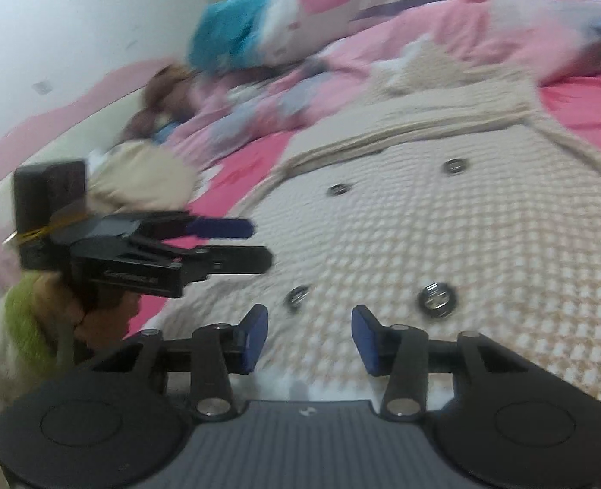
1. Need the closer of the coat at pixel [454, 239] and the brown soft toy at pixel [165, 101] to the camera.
The coat is closer to the camera.
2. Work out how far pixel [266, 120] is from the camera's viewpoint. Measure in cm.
85.5 centimetres or so.
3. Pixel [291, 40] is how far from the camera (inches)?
Depth: 29.6 inches.
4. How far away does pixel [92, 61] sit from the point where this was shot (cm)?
121.3 centimetres.
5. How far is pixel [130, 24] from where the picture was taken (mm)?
About 1392 millimetres.
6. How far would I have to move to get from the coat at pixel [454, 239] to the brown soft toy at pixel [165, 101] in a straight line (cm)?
Somewhere around 137.1 centimetres.
